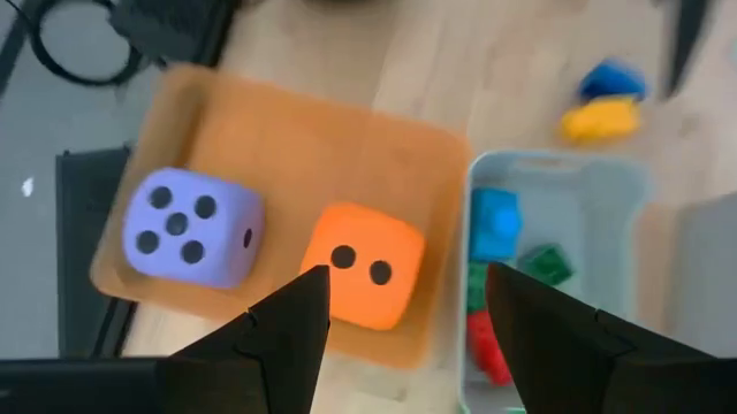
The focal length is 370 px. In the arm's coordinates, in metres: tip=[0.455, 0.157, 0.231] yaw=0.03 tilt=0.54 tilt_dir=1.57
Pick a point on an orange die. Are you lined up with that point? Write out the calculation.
Orange die: pixel (359, 267)
Going straight down, the gripper lands at: (384, 280)
Gap right in the picture: about -0.017 m
Gap up in the picture: about 0.009 m
Picture right, in the arm's axes = (cos(yaw), sin(yaw)) = (cos(0.03), sin(0.03)) = (1.000, 0.030)
Picture up, in the arm's axes = (-sin(yaw), cos(yaw)) = (-0.030, 1.000)
Move = gap right * picture right + gap up * picture up = -0.017 * (1.000, 0.030) + 0.009 * (-0.030, 1.000) = (-0.017, 0.008) m
New position = tip + move = (0.455, 0.157) + (-0.017, 0.008) = (0.438, 0.165) m
Length of the move = sqrt((-0.017)^2 + 0.008^2) = 0.019 m
Lined up (within 0.02 m)? 0.019 < 0.02, so yes
